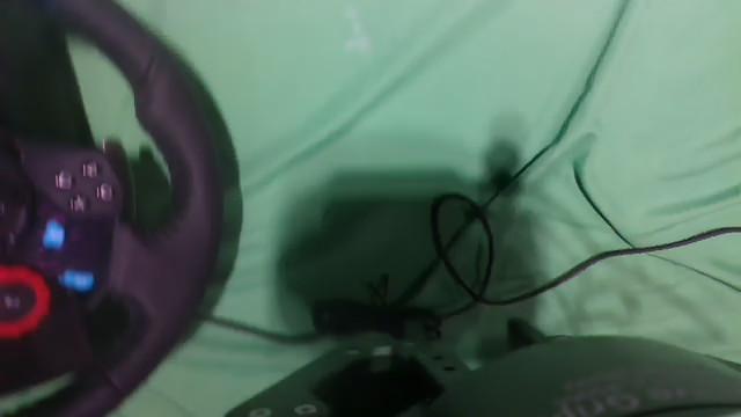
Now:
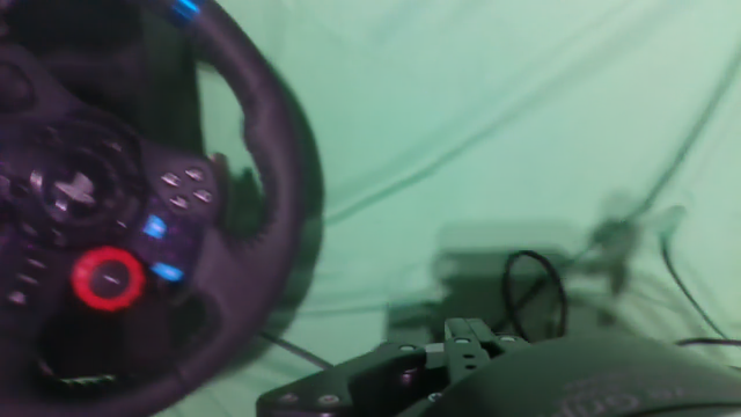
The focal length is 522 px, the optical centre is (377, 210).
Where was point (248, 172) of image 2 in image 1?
[146, 149]
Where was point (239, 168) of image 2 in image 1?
[135, 148]
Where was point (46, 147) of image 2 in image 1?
out of view
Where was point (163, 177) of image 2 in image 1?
[55, 178]
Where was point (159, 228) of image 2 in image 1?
[57, 235]
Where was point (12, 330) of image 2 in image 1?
out of view
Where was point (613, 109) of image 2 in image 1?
[519, 45]
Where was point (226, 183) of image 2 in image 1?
[126, 169]
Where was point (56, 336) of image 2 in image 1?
out of view
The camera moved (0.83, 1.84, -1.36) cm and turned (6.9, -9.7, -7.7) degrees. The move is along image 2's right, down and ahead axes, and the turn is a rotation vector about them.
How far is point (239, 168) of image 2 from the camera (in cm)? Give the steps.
Match in image 1: (135, 148)
Lens distortion: small
With the camera's turn undone = (135, 148) rotated by (-6.9, 9.7, 7.7) degrees = (243, 189)
Parallax in y = 189 − 168 = 21 px
Pixels from centre = 189 − 210 = -21 px
Depth = (focal length × move down − pixels from centre × move ahead) ÷ parallax = (522 × 1.84 − (-21) × (-1.36)) ÷ 21 = (960.48 − 28.56) ÷ 21 = 931.92 ÷ 21 = 44.4 cm
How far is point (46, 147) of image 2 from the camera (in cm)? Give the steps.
Match in image 1: out of view, so can't triangulate
Depth by eye ≈ 28.5 cm
